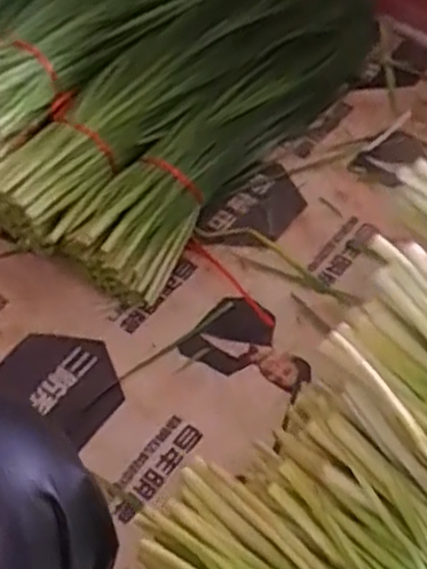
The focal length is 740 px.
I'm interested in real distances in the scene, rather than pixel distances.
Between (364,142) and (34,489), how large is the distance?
0.67 m

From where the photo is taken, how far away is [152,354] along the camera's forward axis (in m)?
0.70

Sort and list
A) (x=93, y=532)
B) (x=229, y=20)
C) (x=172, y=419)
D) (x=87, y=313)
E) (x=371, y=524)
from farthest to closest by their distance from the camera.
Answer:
(x=229, y=20)
(x=87, y=313)
(x=172, y=419)
(x=371, y=524)
(x=93, y=532)

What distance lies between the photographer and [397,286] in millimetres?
353

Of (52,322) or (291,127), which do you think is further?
(291,127)

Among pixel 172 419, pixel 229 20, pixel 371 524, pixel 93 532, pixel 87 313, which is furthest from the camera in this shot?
pixel 229 20

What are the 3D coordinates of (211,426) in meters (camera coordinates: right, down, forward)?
(-0.002, 0.126, 0.647)

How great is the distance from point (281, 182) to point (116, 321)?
0.24 m

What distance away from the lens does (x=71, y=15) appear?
78.5 cm

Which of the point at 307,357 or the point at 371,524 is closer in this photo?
the point at 371,524

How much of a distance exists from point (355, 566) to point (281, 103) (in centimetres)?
58.6

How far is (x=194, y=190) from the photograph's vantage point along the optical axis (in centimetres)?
77.1

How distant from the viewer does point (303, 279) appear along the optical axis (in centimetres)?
74.3

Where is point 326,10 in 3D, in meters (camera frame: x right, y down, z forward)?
(0.138, -0.329, 0.929)

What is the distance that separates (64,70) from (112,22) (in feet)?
0.28

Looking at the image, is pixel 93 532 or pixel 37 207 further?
pixel 37 207

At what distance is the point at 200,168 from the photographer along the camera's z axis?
2.539ft

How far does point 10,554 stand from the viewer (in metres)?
0.28

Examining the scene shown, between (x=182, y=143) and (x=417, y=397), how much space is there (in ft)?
1.61

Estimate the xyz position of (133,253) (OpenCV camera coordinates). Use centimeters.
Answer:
(-7.4, -2.8, 69.5)

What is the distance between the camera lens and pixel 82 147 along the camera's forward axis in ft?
2.40

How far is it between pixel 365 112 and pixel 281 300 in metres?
0.29

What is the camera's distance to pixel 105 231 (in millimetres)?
696
